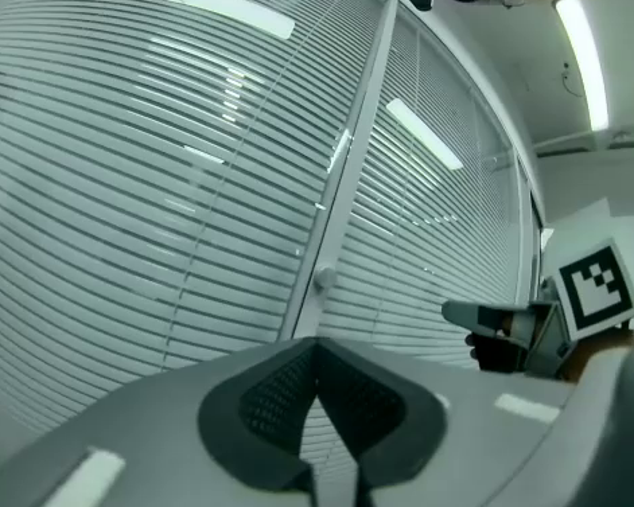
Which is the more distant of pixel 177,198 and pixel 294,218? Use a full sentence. Given pixel 177,198 and pixel 294,218, the farther one from the lens is pixel 294,218.
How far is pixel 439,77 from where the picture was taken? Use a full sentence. Pixel 439,77 sits 521 mm from the camera.
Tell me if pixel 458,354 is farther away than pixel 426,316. Yes
